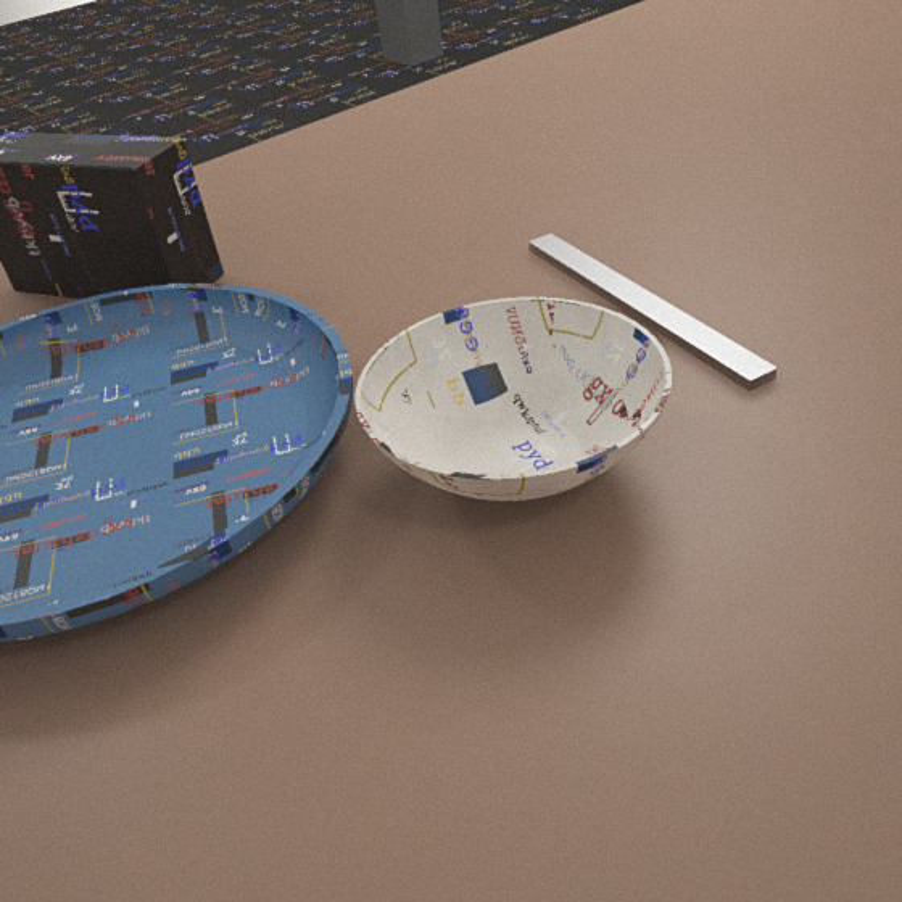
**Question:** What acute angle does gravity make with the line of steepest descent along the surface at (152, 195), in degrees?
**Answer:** 1

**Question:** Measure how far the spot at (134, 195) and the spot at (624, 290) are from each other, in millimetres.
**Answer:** 194

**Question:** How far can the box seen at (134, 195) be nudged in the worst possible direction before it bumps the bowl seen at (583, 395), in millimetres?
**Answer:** 136

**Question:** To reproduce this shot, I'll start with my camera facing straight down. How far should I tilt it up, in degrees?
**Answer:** 52

